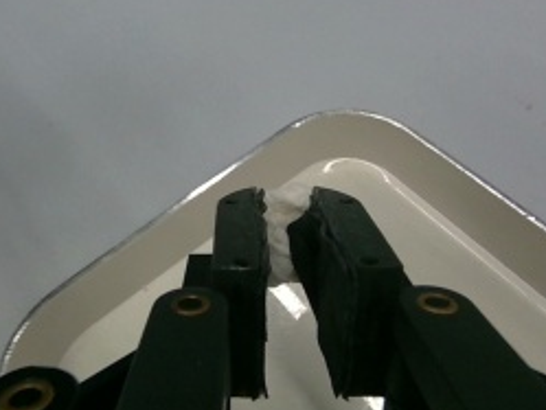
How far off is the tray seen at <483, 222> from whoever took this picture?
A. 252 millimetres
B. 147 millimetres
B
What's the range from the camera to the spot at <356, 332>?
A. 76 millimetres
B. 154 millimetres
A
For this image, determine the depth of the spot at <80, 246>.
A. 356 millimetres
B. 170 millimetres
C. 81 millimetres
B
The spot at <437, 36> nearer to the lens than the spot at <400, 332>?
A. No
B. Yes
A
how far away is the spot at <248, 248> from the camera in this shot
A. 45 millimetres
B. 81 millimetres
B
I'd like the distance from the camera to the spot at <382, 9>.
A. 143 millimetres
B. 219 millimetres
B
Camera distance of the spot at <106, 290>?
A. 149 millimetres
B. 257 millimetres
A
